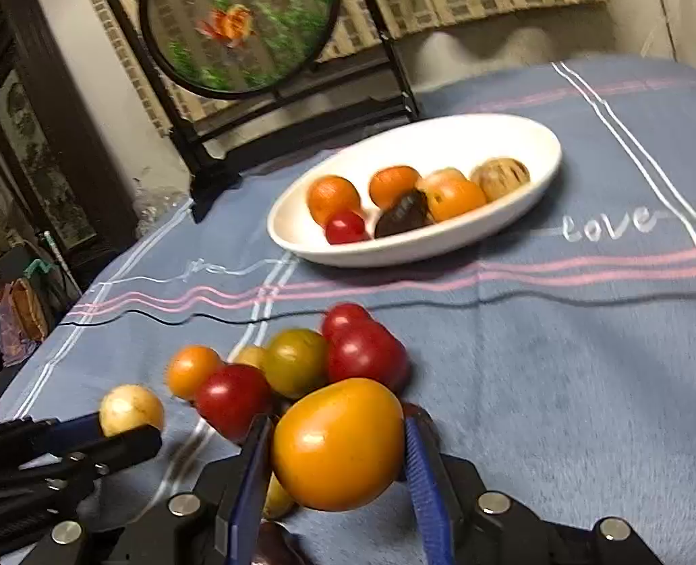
[request] What's the straight distance from the surface at <52, 211> over to the orange-yellow fruit seen at <339, 443> (mm)? Reply in plain English.
[reply] Roughly 1990 mm in a straight line.
[request] the depth at the orange-yellow fruit seen at <339, 443> (mm)? Reply in plain English.
[reply] Approximately 102 mm.
[request] Of the surface at <30, 121> and the surface at <527, 227>, which lies nearer to the camera? Reply in plain English.
[reply] The surface at <527, 227>.
[request] Which is more close to camera, the surface at <52, 211> or the surface at <466, 133>? Reply in plain English.
[reply] The surface at <466, 133> is nearer.
